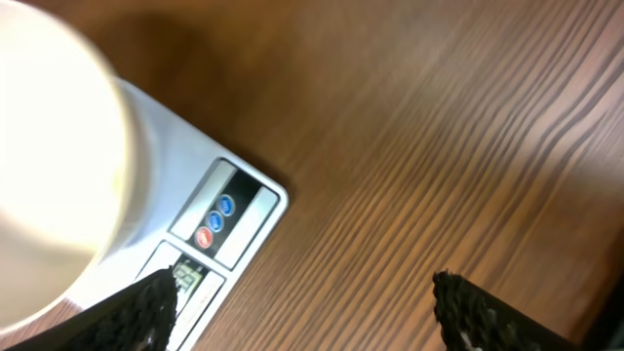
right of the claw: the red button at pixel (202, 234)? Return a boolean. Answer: false
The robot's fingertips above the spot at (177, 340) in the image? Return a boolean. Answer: true
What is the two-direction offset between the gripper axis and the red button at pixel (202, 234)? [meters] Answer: left by 0.080, then down by 0.066
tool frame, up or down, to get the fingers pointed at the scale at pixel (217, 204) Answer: down
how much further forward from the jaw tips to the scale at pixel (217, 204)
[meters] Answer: 0.126
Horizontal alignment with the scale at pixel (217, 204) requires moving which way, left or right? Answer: left
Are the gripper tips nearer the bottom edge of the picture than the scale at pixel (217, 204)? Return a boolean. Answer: true
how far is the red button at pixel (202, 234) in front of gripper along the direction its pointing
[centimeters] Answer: 11.6
